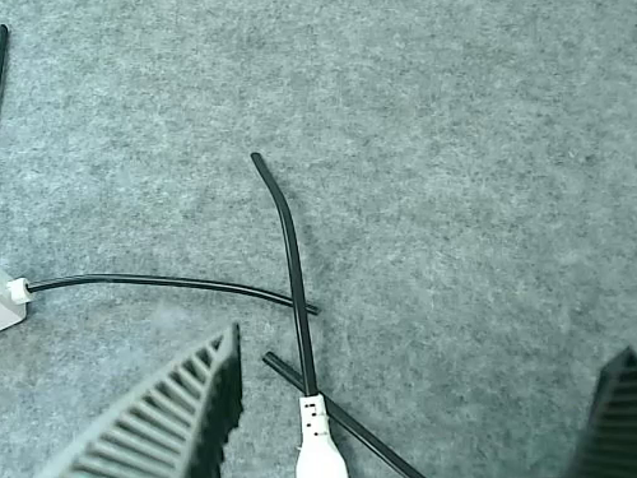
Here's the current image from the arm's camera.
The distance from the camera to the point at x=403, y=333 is 24.6 centimeters.
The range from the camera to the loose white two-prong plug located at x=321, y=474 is 21.4 centimeters.
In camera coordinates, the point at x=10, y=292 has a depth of 24.1 centimeters.
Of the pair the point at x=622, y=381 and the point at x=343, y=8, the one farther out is the point at x=343, y=8.
